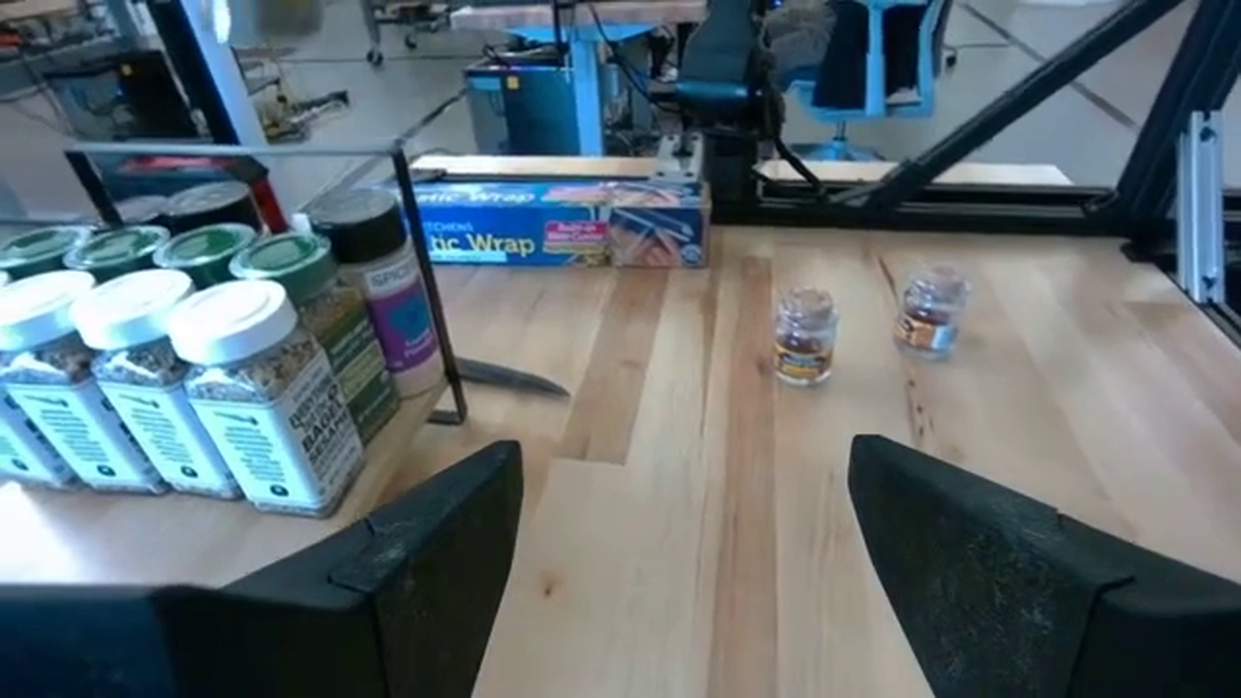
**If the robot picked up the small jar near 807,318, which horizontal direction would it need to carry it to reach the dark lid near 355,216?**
left

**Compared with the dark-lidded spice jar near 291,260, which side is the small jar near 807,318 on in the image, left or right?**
right

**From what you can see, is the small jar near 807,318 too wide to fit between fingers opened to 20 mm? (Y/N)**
Y

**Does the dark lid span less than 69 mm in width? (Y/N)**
Y

